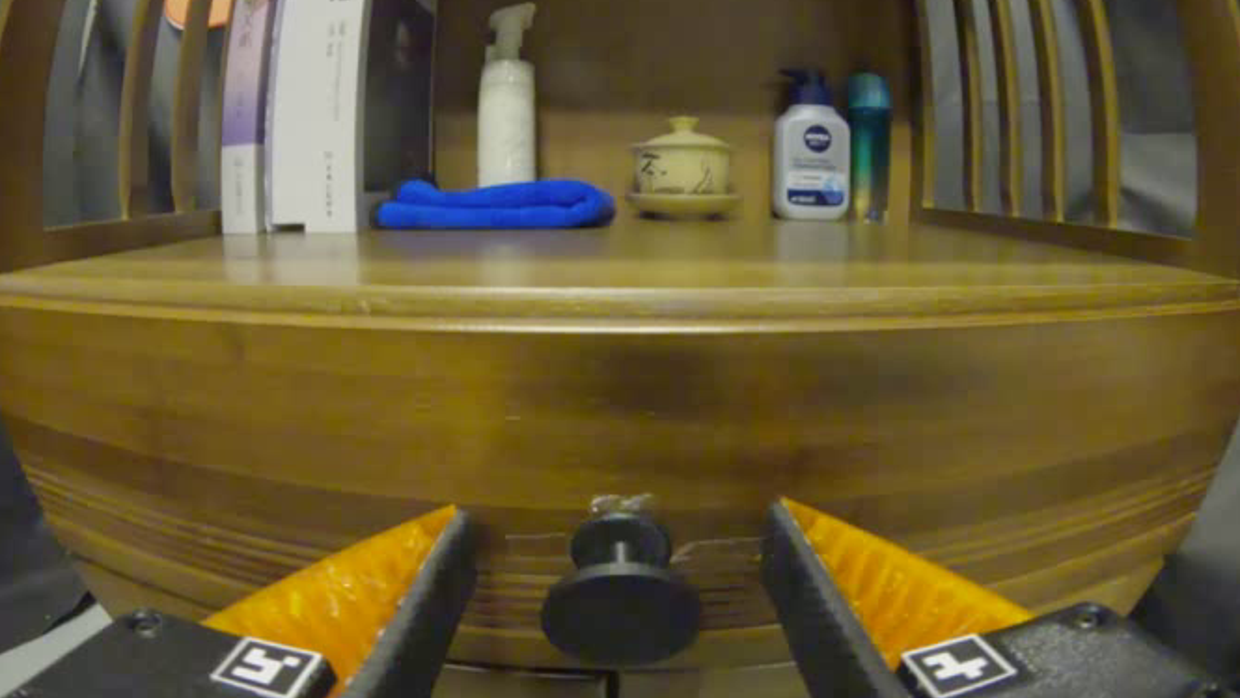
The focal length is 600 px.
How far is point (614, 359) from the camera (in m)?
0.141
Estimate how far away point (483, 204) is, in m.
0.348
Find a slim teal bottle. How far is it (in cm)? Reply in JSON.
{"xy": [871, 99], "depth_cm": 44.3}
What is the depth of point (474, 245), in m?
0.255
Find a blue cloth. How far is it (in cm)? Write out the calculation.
Location: (523, 202)
Edges: (383, 204), (612, 204)
Size in pixels = 612 - 383 = 229 px
Physical size ~ 14.0 cm
Depth = focal length * physical size / size in pixels = 600 * 14.0 / 229 = 36.7 cm
